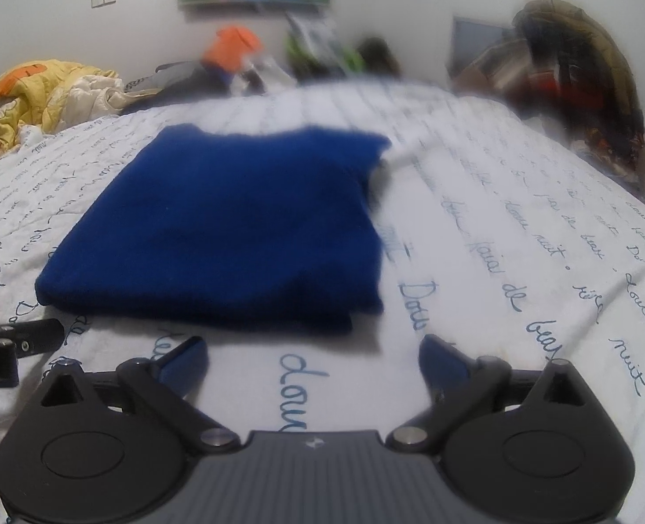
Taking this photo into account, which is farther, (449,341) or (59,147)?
(59,147)

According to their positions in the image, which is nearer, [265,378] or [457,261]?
[265,378]

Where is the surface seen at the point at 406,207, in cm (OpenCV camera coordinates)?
(7.0, -4.5, 26.5)

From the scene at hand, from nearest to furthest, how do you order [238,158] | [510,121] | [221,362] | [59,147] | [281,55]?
[221,362] < [238,158] < [59,147] < [510,121] < [281,55]

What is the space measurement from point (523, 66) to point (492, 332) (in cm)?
167.3

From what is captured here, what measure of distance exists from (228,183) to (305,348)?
12.5 centimetres

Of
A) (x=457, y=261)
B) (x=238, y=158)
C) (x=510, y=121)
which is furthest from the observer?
(x=510, y=121)

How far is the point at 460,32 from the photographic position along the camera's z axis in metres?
1.790

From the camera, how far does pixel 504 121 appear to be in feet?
1.981

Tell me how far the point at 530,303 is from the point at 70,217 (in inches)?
15.52

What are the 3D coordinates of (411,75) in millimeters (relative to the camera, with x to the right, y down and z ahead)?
(754, -1562, 2368)

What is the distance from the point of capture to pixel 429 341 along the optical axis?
12.6 cm

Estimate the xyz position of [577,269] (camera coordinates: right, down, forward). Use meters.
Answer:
(0.198, 0.005, 0.198)

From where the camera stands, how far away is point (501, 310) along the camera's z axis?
0.169 m

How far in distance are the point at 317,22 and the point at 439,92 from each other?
193.7 cm

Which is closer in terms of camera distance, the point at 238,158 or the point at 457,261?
the point at 457,261

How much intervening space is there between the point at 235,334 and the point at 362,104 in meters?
0.586

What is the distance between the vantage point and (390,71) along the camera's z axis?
7.884 ft

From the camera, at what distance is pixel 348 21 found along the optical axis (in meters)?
2.250

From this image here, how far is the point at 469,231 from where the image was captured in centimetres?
23.8

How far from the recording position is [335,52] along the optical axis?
218.8 cm

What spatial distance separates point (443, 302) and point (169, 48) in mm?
2385

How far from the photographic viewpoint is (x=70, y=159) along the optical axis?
0.415 metres
